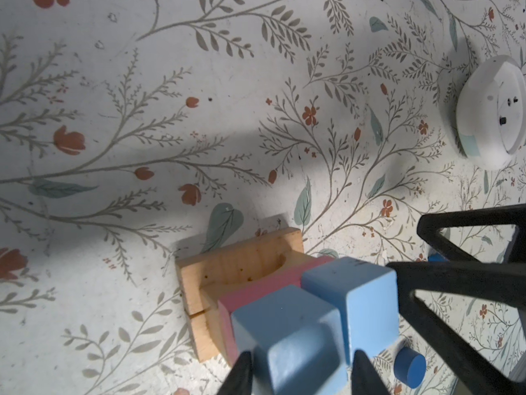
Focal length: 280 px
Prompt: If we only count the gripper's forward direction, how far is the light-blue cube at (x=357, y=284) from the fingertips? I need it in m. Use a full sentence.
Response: Along the tool axis, the light-blue cube at (x=357, y=284) sits beyond the tool tip by 0.021 m.

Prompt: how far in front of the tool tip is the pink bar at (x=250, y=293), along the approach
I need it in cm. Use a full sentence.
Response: The forward distance from the fingertips along the gripper's axis to the pink bar at (x=250, y=293) is 2.9 cm.

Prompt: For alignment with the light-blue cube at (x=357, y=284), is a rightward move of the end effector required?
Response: yes

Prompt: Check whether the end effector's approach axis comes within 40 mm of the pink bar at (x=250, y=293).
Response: yes

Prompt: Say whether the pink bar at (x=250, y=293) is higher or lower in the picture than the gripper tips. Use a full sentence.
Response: In the picture, the pink bar at (x=250, y=293) appears higher than the gripper tips.

